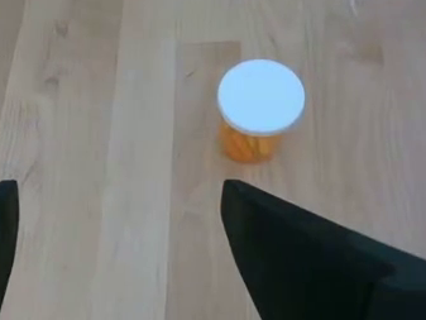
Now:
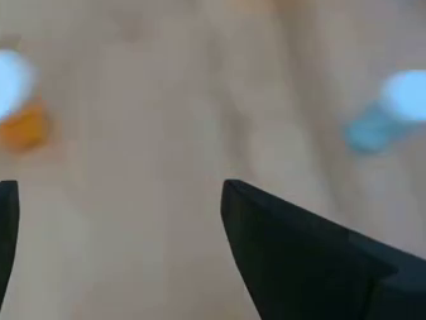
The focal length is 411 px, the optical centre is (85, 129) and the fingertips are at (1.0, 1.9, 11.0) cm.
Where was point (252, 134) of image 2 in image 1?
out of view
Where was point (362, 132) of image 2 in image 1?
out of view
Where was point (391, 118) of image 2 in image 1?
out of view
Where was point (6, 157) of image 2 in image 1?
[228, 165]
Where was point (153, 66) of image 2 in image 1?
[399, 93]
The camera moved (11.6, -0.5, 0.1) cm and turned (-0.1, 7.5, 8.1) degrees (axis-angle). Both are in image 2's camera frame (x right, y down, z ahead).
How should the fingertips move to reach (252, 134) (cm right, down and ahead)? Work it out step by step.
Match in image 1: out of view, so can't triangulate
Depth by eye ≈ 25.8 cm
Right of the camera = (x - centre x) · depth / focal length = (252 - 85) · 25.8 / 411 = 10.5 cm
Down from the camera = (y - centre y) · depth / focal length = (134 - 129) · 25.8 / 411 = 0.3 cm
Offset = (right, down, depth) - fingertips = (10.5, 0.3, 25.8) - (1.0, 1.9, 11.0) = (9.5, -1.6, 14.8) cm
If I closed now, would that point be between the fingertips? no
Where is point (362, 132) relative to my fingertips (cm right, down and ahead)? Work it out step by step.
Match in image 1: out of view, so can't triangulate
Depth by eye ≈ 22.9 cm
Right of the camera ≈ 15.6 cm
Down from the camera ≈ 0.2 cm
Offset = (right, down, depth) - fingertips = (15.6, 0.2, 22.9) - (1.0, 1.9, 11.0) = (14.6, -1.7, 11.9) cm
If I closed now, would that point be between the fingertips? no
